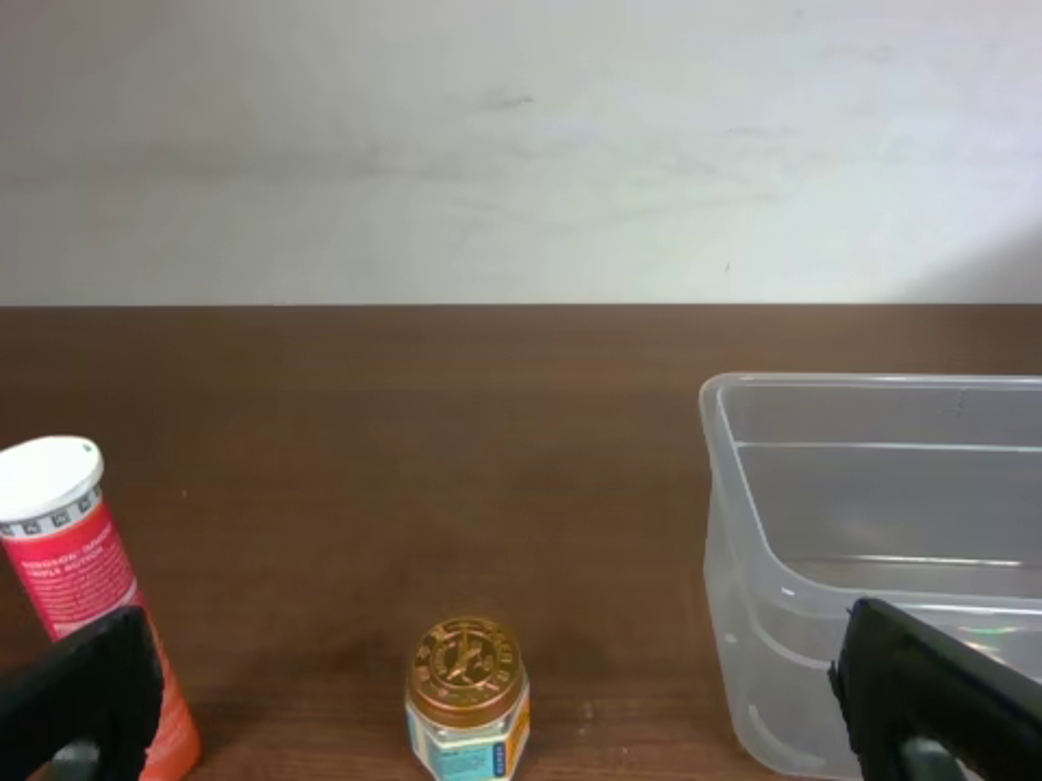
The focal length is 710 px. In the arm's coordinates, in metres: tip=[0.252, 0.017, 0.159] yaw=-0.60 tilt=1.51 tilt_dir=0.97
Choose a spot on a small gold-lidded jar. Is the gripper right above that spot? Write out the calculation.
Small gold-lidded jar: at (465, 695)
Where the gripper would land: below the picture
Error right in the picture ~ -0.015 m
Error up in the picture ~ 0.086 m
Picture right, in the arm's axes = (cos(yaw), sin(yaw)) = (cos(-0.60), sin(-0.60)) = (0.825, -0.565)
Picture up, in the arm's axes = (-sin(yaw), cos(yaw)) = (0.565, 0.825)
Move = error right * picture right + error up * picture up = -0.015 * (0.825, -0.565) + 0.086 * (0.565, 0.825) = (0.036, 0.079) m
New position = tip + move = (0.252, 0.017) + (0.036, 0.079) = (0.288, 0.096) m
Length of the move = sqrt(0.036**2 + 0.079**2) = 0.087 m
Lined up (within 0.02 m)? 0.087 >= 0.02, so no
